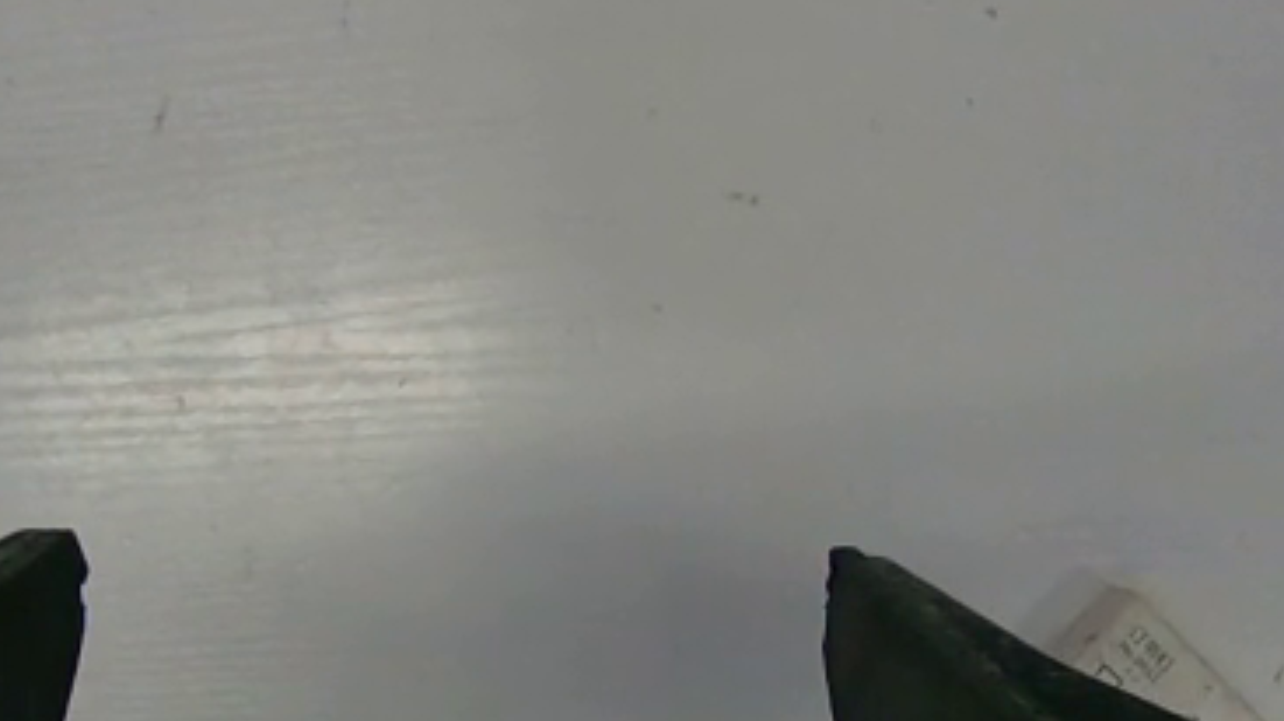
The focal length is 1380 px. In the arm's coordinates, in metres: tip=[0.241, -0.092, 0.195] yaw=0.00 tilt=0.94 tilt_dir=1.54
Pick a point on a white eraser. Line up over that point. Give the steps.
White eraser: pixel (1117, 642)
Going straight down, the gripper lands at: (444, 531)
Offset right in the picture ≈ 0.158 m
Offset up in the picture ≈ -0.026 m
Picture right, in the arm's axes = (cos(yaw), sin(yaw)) = (cos(0.00), sin(0.00)) = (1.000, 0.000)
Picture up, in the arm's axes = (-sin(yaw), cos(yaw)) = (0.000, 1.000)
Move = offset right × picture right + offset up × picture up = 0.158 × (1.000, 0.000) + (-0.026) × (0.000, 1.000) = (0.158, -0.026) m
New position = tip + move = (0.241, -0.092) + (0.158, -0.026) = (0.399, -0.118) m
Distance to move = √(0.158² + (-0.026)²) = 0.160 m
Lined up before moving (within 0.02 m)? 0.160 ≥ 0.02, so no
